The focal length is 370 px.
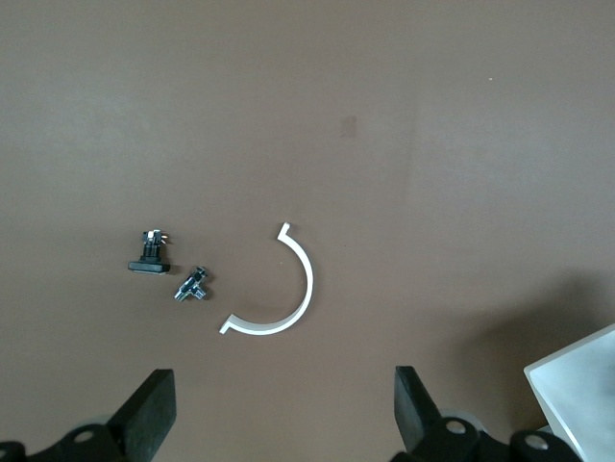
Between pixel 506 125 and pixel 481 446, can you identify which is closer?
pixel 481 446

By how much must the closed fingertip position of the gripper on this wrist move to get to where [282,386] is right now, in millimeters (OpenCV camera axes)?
(-35, 179, 429)

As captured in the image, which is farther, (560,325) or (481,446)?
(560,325)

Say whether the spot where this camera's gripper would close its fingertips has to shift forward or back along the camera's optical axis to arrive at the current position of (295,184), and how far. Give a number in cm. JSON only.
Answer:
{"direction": "forward", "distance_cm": 38.7}

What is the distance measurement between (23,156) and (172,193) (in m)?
0.228

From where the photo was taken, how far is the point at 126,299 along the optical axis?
0.578 m

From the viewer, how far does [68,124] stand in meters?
0.543

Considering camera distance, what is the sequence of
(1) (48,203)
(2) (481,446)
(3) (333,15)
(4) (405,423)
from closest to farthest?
1. (2) (481,446)
2. (4) (405,423)
3. (3) (333,15)
4. (1) (48,203)

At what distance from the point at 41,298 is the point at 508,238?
0.727 m

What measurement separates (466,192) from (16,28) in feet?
2.255

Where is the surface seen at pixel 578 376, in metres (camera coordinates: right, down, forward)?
(0.327, 0.172, 0.450)

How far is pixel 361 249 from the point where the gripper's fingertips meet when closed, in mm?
410

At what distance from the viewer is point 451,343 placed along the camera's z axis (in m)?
0.580

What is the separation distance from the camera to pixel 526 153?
54.0 cm

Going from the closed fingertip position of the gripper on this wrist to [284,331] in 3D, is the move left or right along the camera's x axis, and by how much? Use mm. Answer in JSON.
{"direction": "left", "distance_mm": 30}

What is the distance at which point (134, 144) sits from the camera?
546 millimetres

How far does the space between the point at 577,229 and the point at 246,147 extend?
50.8cm

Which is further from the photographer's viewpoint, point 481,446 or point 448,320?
point 448,320

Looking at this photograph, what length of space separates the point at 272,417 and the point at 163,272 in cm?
28.9

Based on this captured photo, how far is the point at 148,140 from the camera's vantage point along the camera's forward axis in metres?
0.545

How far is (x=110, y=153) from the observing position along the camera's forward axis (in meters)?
0.548

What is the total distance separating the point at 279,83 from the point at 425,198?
27.1cm

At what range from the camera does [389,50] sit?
1.719 ft

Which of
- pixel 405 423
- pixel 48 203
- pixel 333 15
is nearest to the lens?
pixel 405 423

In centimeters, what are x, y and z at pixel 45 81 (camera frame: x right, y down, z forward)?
(-38.4, -22.3, 53.5)

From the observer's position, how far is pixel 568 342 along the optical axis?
57.7 centimetres

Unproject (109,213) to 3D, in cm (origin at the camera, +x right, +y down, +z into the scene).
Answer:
(-30.5, -3.3, 56.0)
